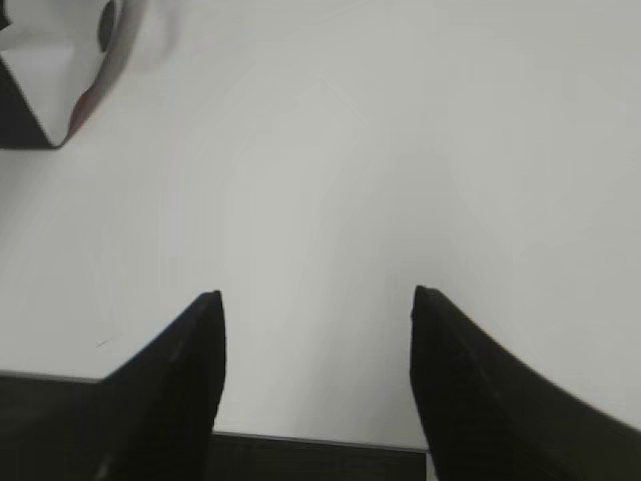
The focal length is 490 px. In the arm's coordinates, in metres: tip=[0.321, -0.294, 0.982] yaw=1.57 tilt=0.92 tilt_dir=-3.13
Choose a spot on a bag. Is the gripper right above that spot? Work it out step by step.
Bag: pixel (56, 42)
Going straight down, the gripper lands at: (318, 425)
Gap right in the image ≈ -0.201 m
Gap up in the image ≈ 0.277 m
Image right, in the arm's axes = (cos(yaw), sin(yaw)) = (cos(1.57), sin(1.57)) = (0.001, 1.000)
Image up, in the arm's axes = (-sin(yaw), cos(yaw)) = (-1.000, 0.001)
Move = gap right × image right + gap up × image up = -0.201 × (0.001, 1.000) + 0.277 × (-1.000, 0.001) = (-0.277, -0.201) m
New position = tip + move = (0.321, -0.294) + (-0.277, -0.201) = (0.044, -0.495) m
Length of the move = √((-0.277)² + (-0.201)²) = 0.342 m
Lined up (within 0.02 m)? 0.342 ≥ 0.02, so no
